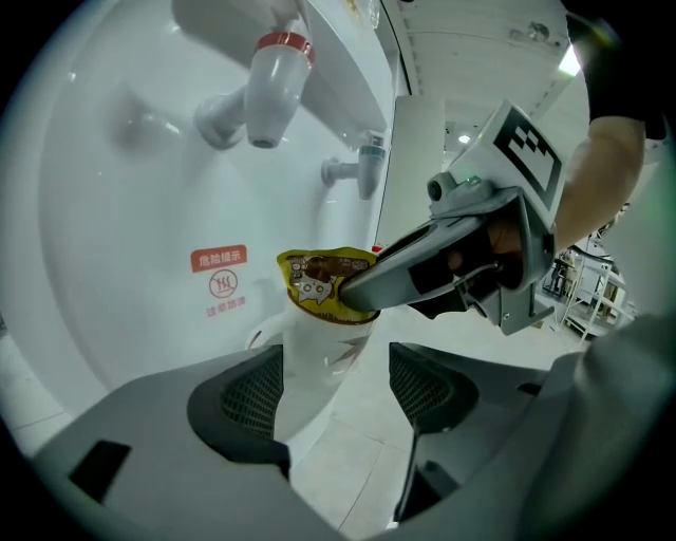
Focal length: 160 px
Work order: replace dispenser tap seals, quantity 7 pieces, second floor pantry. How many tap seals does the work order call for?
7 pieces
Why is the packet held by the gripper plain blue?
It isn't blue; the packet is yellow and brown with a white cartoon animal on it.
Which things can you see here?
There's a white water dispenser with two taps, a yellow and brown packet, a white cup, grippers, a person's arm and a warning label.
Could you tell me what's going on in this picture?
A hand-held gripper is holding a yellow and brown packet over a white cup in front of a water dispenser, while another gripper's jaws are around the cup.
Measure point (369, 151) to the red warning label @ (220, 280), straight line. In cm, please.
16
Compare point (369, 151) with point (363, 402): which one is closer to the camera?
point (369, 151)
camera to point (308, 163) longer than camera to the red warning label @ (220, 280)? Write 1 for yes and 0 for no.
1
Point (282, 161) is how far from the camera (cm)?
11
